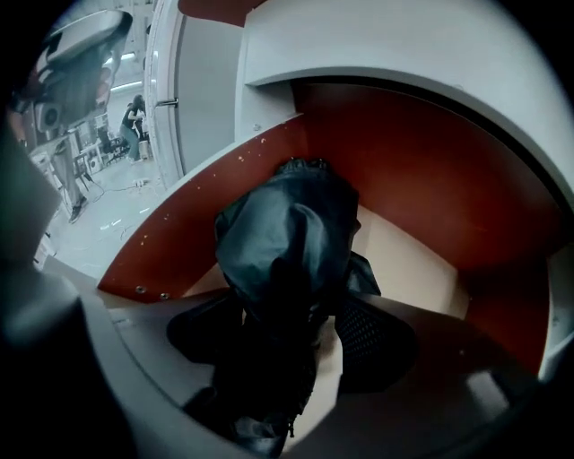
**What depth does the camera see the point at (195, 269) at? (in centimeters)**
Around 13.7 centimeters.

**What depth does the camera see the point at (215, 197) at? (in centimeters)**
Around 12.0 centimeters.

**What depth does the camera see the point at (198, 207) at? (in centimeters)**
Around 11.1 centimeters.

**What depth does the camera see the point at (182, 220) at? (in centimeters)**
Around 10.4 centimeters.

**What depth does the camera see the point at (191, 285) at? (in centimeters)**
Around 13.9 centimeters.

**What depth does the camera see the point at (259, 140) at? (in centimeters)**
Around 12.2 centimeters.

